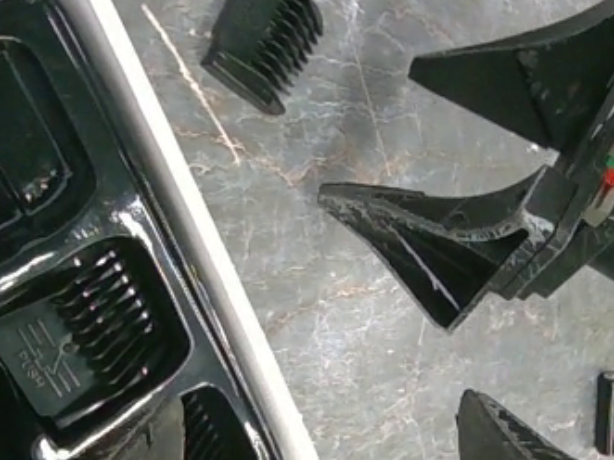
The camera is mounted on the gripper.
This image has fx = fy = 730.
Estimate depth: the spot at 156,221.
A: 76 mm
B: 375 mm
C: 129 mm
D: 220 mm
D

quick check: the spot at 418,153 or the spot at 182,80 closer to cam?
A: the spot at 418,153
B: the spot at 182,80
B

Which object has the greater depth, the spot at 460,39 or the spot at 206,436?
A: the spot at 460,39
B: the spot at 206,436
A

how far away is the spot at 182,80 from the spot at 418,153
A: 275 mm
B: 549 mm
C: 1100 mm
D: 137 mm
D

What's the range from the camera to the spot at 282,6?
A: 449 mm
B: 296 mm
B

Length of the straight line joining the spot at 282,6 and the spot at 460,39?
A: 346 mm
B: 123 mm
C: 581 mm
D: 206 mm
B

